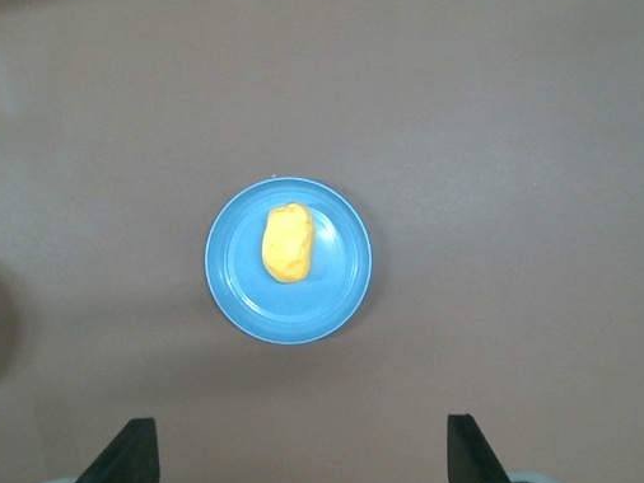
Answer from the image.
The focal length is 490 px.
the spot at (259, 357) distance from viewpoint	61cm
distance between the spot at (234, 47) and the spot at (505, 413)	56cm
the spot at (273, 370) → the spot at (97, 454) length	25cm
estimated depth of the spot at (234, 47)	61cm
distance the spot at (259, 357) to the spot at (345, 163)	26cm
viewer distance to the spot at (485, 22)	58cm
